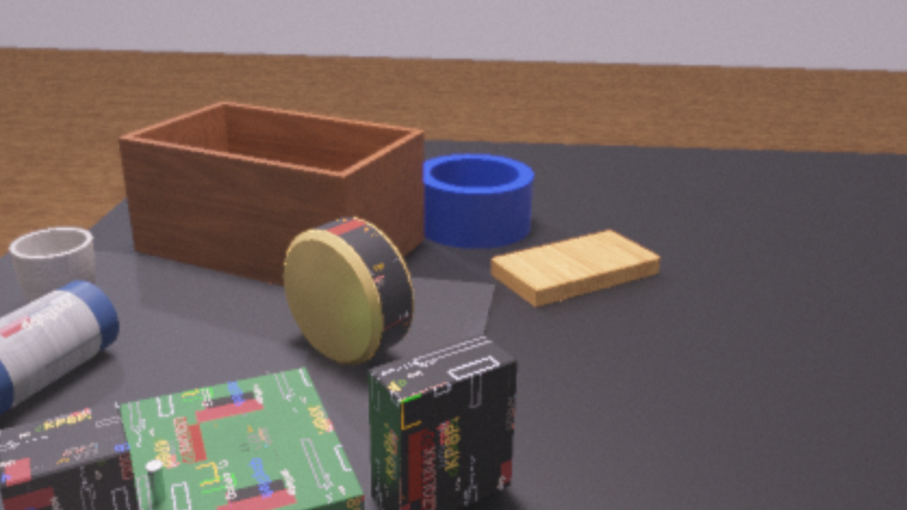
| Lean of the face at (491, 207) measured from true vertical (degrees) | 0 |
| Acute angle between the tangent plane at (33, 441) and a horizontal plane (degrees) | 0 |
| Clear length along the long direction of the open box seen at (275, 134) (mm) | 182 |
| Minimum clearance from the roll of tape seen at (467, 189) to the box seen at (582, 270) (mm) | 41 |
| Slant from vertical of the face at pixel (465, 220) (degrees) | 0 |
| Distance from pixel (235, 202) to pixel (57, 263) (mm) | 122 |
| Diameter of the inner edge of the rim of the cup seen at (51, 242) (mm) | 43 |
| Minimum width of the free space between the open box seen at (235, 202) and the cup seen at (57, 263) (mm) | 70 |
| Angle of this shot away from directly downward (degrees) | 65 |
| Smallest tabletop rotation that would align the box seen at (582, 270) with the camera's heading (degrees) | 60 |
